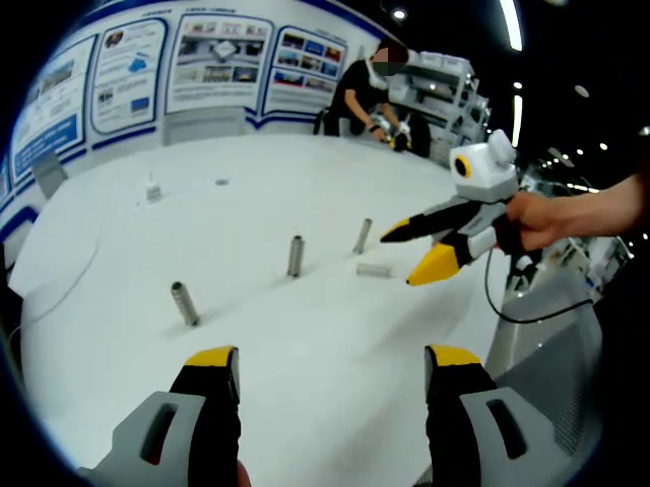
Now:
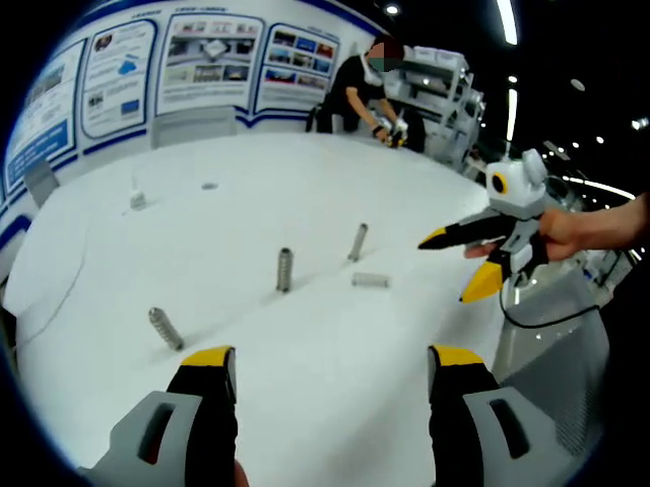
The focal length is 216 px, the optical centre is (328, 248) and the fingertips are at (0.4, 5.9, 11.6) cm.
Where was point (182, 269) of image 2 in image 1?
[197, 254]
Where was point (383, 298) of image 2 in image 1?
[385, 288]
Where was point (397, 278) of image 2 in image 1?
[398, 269]
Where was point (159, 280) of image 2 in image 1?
[176, 263]
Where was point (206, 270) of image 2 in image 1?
[221, 256]
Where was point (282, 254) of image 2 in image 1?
[295, 241]
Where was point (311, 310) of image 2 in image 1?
[318, 294]
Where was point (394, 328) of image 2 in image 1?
[395, 315]
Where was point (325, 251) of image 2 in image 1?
[332, 243]
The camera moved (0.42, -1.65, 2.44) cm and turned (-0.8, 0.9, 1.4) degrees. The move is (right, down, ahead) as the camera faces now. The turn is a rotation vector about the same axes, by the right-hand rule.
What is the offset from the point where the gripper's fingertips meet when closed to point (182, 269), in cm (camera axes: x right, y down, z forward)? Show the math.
Same point in image 1: (197, 254)
Lens distortion: too large to triangulate
Estimated depth ≈ 23.1 cm
Right of the camera ≈ -18.9 cm
Down from the camera ≈ 2.7 cm
From the fingertips = (right, down, depth) - fingertips = (-18.9, 2.7, 23.1) - (0.4, 5.9, 11.6) = (-19.3, -3.2, 11.5) cm
Is that point where the fingertips would close? no
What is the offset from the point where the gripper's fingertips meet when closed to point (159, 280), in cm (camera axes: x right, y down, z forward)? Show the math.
Same point in image 1: (176, 263)
Lens distortion: too large to triangulate
Estimated depth ≈ 20.8 cm
Right of the camera ≈ -21.2 cm
Down from the camera ≈ 4.0 cm
From the fingertips = (right, down, depth) - fingertips = (-21.2, 4.0, 20.8) - (0.4, 5.9, 11.6) = (-21.6, -1.9, 9.2) cm
Is that point where the fingertips would close? no
